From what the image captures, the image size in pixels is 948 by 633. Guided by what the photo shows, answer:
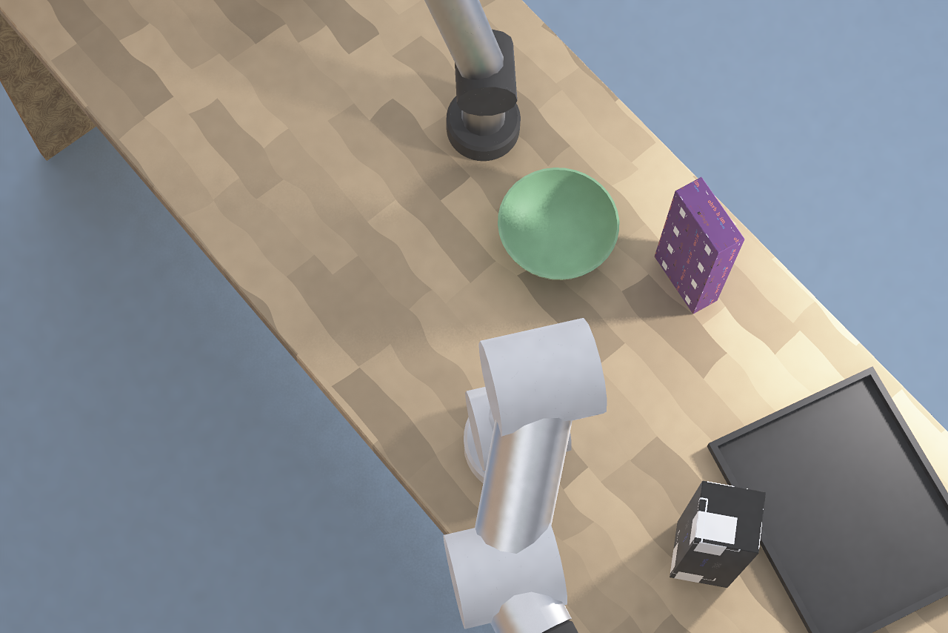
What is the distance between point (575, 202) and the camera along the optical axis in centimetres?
192.0

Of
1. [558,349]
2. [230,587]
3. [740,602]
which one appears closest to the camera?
[558,349]

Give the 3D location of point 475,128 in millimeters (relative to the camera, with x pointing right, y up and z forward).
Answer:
(1, 233, 1910)

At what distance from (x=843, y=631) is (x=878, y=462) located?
206mm

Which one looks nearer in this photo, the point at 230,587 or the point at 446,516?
the point at 446,516

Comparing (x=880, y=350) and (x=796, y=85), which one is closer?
(x=880, y=350)

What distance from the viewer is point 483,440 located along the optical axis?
167.9 centimetres

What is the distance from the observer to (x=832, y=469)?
181.2 centimetres

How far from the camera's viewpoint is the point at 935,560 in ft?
5.827

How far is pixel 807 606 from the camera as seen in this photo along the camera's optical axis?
69.12 inches

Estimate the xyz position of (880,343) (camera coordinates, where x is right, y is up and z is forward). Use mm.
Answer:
(701, -47, 2660)

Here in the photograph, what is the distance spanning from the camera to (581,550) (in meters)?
1.778

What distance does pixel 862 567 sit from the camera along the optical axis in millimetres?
1772

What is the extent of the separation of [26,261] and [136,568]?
588 mm

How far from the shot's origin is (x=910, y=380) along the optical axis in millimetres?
2637

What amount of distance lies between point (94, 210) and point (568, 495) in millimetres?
1276

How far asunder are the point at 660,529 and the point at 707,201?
1.260ft
